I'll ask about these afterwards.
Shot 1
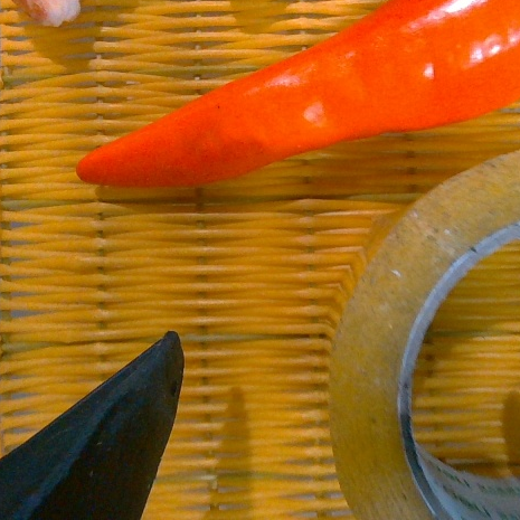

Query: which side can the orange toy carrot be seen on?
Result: right
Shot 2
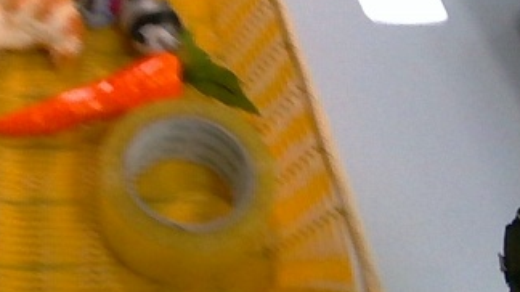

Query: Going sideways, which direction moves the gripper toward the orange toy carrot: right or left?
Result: left
